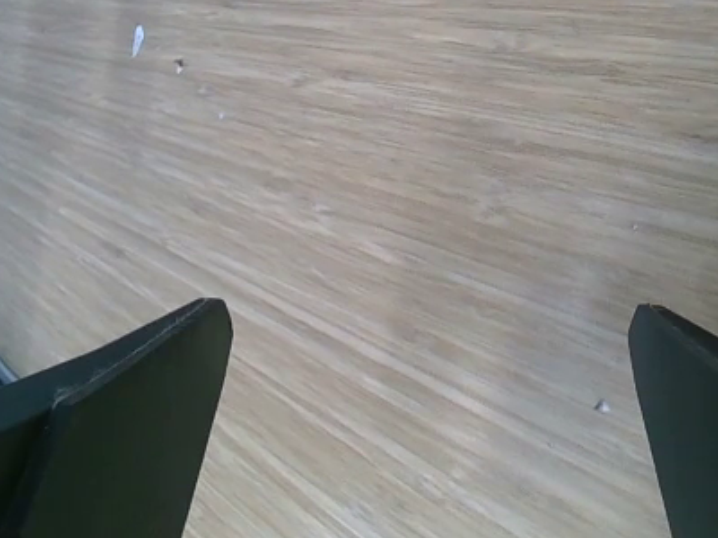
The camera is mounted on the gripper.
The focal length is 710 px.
Estimate how far from the lens the spot at pixel (38, 424) is.
1: 0.019 m
2: 0.032 m
3: 0.053 m
4: 0.088 m
Answer:
4: 0.088 m
From where the camera sits, does the spot at pixel (214, 338) lie nearer than the spot at pixel (196, 58)?
1: Yes
2: No
Answer:
1: Yes
How far back is the spot at pixel (431, 60) relative to the spot at pixel (630, 522), as seen by the camera?
1: 0.014 m
2: 0.026 m
3: 0.048 m
Answer:
3: 0.048 m
Given the spot at pixel (354, 533) and the spot at pixel (42, 477), return the one closer to the camera.
1: the spot at pixel (354, 533)
2: the spot at pixel (42, 477)
Answer:
2: the spot at pixel (42, 477)
